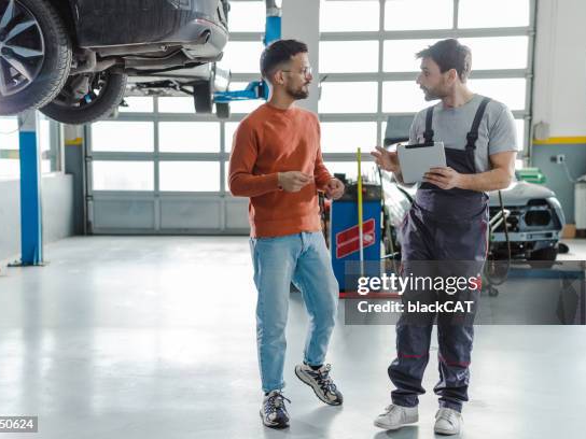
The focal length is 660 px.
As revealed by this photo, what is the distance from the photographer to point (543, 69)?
1002 cm

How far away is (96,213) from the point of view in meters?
10.7

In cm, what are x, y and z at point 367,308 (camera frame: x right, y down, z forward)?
(60, 72, 530)

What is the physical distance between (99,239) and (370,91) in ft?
15.7

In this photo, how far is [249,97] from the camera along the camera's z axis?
651cm

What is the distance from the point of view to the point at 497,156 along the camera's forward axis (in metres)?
2.60

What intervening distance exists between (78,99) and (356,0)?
254 inches

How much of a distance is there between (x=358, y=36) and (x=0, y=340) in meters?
7.43

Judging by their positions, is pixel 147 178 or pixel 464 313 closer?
pixel 464 313

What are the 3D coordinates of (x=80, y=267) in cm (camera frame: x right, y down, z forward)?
(-240, 54, 739)

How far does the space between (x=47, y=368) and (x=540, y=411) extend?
2.59 m

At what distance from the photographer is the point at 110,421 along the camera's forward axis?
291cm

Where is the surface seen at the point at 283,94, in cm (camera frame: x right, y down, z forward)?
(-4, -53, 279)

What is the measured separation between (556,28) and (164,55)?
7.82 m

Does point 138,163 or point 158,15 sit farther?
point 138,163

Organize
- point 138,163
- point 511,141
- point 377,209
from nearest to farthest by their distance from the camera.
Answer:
point 511,141
point 377,209
point 138,163

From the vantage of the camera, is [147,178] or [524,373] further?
[147,178]

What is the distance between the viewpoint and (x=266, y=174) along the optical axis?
8.96 ft

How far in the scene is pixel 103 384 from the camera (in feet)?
11.2

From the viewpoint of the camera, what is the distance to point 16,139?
28.4 feet

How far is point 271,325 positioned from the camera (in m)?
2.76

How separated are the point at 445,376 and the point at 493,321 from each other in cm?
225

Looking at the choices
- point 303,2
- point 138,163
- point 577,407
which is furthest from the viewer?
point 138,163
